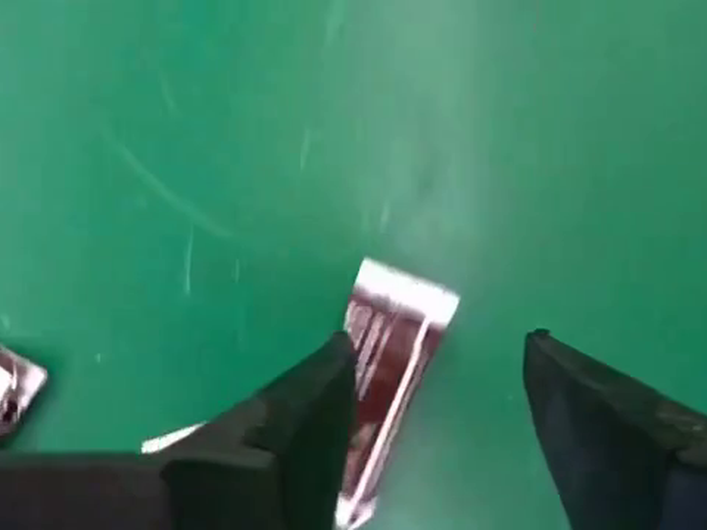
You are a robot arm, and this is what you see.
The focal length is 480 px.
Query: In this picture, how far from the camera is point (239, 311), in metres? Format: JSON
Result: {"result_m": 0.153}
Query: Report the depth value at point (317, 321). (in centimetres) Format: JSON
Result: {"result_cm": 15.3}
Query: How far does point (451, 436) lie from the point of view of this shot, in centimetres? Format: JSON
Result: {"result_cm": 15.3}
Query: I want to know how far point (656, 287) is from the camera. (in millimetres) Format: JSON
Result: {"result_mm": 156}
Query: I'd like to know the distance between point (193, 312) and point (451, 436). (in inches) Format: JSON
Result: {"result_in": 3.6}
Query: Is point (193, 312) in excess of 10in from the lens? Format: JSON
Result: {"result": false}
